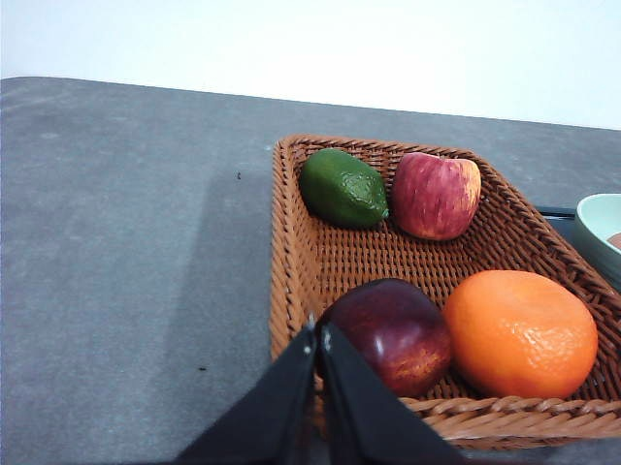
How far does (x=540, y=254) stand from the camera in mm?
304

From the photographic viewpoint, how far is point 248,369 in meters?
0.26

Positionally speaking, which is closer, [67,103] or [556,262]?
[556,262]

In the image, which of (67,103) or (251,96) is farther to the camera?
(251,96)

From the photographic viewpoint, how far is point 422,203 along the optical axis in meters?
0.34

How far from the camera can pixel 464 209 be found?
34.1 cm

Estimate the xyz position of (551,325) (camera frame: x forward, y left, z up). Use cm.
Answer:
(21.3, -11.0, -4.5)

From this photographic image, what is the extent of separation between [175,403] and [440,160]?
0.813 ft

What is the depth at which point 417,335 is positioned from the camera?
0.20 meters

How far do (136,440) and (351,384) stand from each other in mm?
170

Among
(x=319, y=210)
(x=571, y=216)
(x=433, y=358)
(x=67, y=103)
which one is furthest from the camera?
(x=67, y=103)

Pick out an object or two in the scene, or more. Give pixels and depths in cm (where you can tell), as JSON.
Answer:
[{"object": "green lime", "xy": [343, 187], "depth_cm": 34.8}, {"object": "dark red fruit", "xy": [389, 335], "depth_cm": 19.9}, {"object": "egg", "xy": [613, 239]}, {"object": "red-yellow apple", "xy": [437, 194], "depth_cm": 33.5}, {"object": "bowl", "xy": [597, 219]}]

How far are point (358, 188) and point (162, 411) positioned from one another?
20.6 cm

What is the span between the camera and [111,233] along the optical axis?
0.35 meters

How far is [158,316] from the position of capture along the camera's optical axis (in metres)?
0.28

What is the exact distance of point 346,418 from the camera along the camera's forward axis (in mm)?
80

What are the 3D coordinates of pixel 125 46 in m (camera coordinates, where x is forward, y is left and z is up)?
(0.641, 0.285, 0.269)

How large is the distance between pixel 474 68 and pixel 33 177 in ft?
2.06
